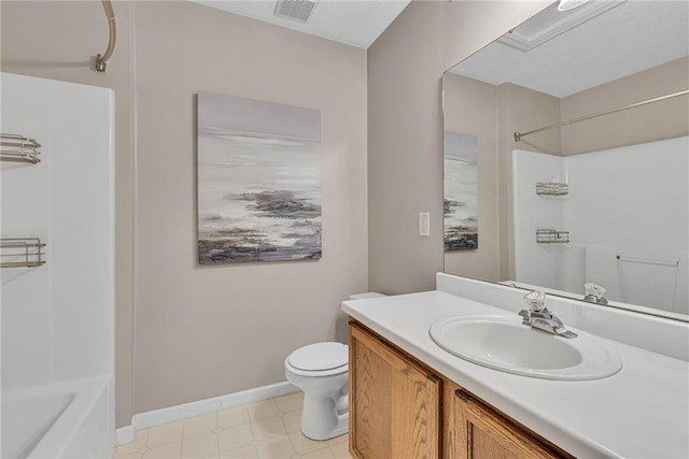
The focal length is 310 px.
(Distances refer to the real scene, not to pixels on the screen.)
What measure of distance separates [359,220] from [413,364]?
1478mm

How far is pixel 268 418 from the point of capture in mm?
1806

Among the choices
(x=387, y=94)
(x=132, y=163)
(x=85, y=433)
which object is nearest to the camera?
(x=85, y=433)

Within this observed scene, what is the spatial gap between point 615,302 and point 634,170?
40cm

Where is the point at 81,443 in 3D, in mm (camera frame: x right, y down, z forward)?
(-1001, 815, 1162)

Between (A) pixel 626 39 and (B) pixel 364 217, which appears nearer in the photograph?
(A) pixel 626 39

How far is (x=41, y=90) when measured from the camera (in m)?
1.43

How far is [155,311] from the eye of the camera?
1.74 metres

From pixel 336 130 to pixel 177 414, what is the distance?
2059mm

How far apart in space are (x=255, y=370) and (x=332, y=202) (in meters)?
1.23

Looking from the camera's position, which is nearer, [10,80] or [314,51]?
[10,80]

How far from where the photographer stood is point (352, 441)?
128 centimetres

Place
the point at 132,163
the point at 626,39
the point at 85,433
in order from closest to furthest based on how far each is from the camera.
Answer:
the point at 626,39, the point at 85,433, the point at 132,163

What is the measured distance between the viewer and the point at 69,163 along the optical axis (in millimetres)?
1479

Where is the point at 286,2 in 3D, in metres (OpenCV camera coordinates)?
(-0.34, -1.35, 1.82)

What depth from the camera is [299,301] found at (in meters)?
2.11

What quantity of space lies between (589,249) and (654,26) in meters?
0.66

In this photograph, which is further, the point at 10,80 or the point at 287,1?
the point at 287,1

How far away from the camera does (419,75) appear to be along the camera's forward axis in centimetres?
176

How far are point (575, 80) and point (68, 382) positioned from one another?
248 centimetres

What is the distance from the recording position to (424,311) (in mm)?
1216

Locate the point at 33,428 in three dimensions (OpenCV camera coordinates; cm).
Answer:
(-133, 85, 131)

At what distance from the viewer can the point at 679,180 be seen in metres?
0.79
